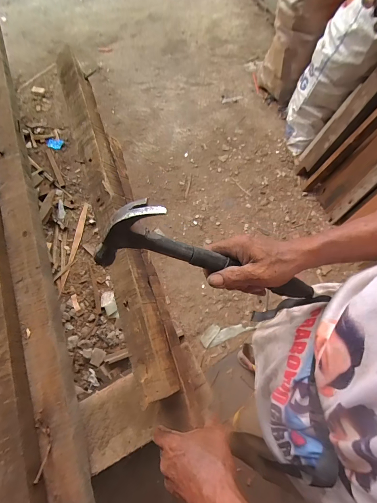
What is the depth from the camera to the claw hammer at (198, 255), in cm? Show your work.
Edge pixels: (94, 257), (313, 292)
Physical span parallel to the image plane: about 29.6 cm
Span in pixels = sqrt((313 - 94)^2 + (292 - 257)^2) = 222 px
Focal length: about 270 px
Distance = focal length * physical span / span in pixels = 270 * 29.6 / 222 = 36.0 cm
